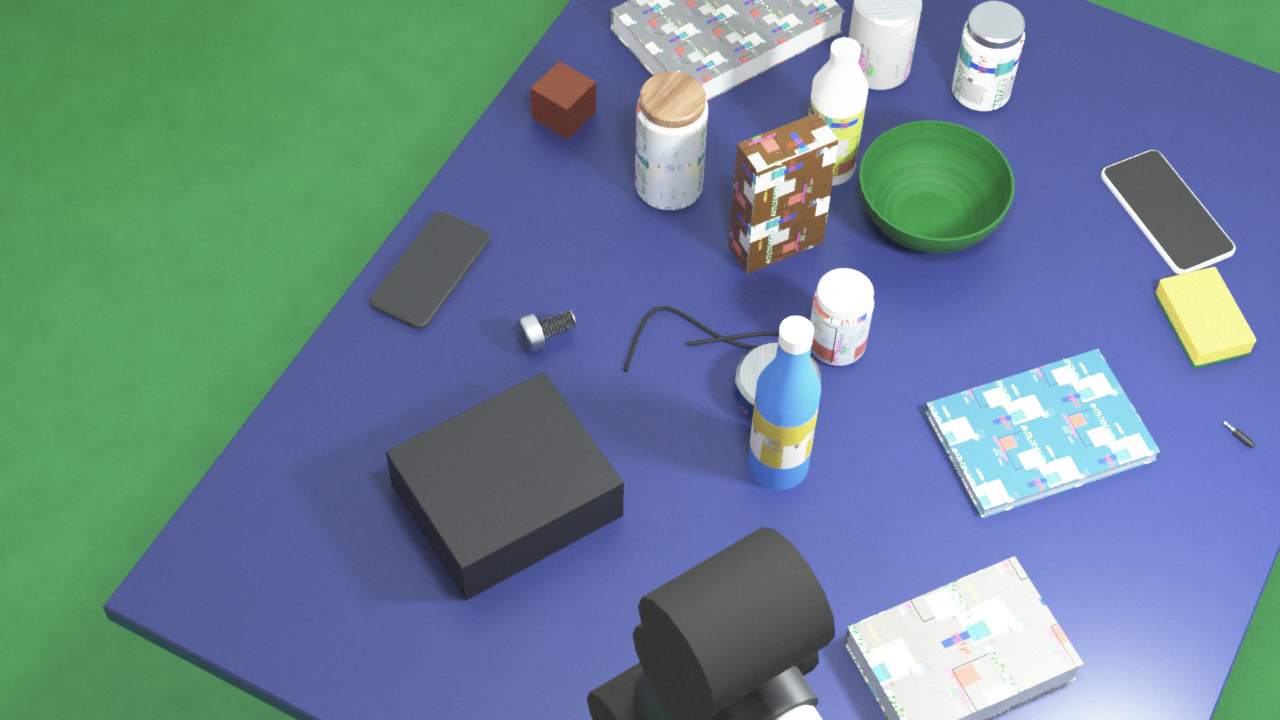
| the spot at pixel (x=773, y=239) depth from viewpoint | 2.06 meters |
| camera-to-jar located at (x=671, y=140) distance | 2.03 meters |
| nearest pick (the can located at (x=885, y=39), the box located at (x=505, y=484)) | the box |
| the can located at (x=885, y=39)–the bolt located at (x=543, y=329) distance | 0.51 meters |
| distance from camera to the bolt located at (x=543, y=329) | 2.01 meters |
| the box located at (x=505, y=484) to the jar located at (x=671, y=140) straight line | 0.41 meters |
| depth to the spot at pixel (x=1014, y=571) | 1.86 meters |
